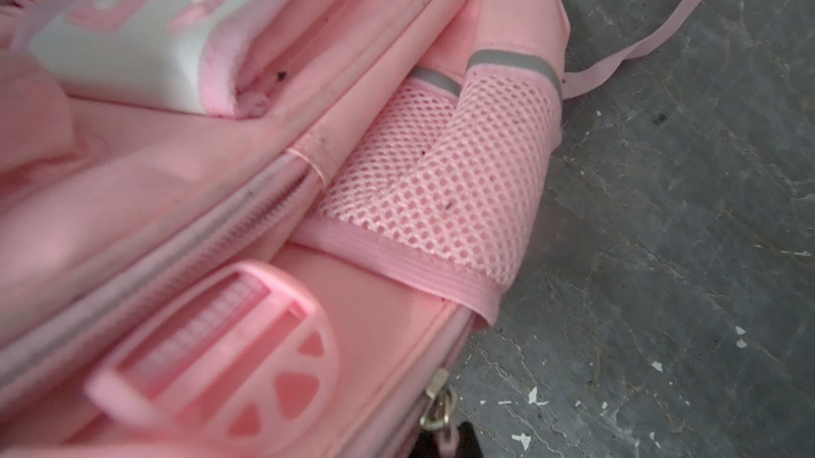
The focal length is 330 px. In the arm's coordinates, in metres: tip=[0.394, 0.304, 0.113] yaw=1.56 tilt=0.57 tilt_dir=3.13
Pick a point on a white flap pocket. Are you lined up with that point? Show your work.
White flap pocket: pixel (135, 56)
Where the gripper would land: (441, 435)
Offset right in the image ≈ -0.086 m
Offset up in the image ≈ 0.101 m
Image right, in the arm's axes = (cos(yaw), sin(yaw)) = (cos(1.56), sin(1.56)) = (0.011, 1.000)
Image up, in the arm's axes = (-sin(yaw), cos(yaw)) = (-1.000, 0.011)
Move = offset right · image right + offset up · image up = -0.086 · (0.011, 1.000) + 0.101 · (-1.000, 0.011) = (-0.102, -0.085) m
Target = tip + move = (0.394, 0.304) + (-0.102, -0.085) = (0.292, 0.219) m
Length of the move = √((-0.102)² + (-0.085)²) = 0.133 m
Lined up (within 0.02 m)? 0.133 ≥ 0.02, so no
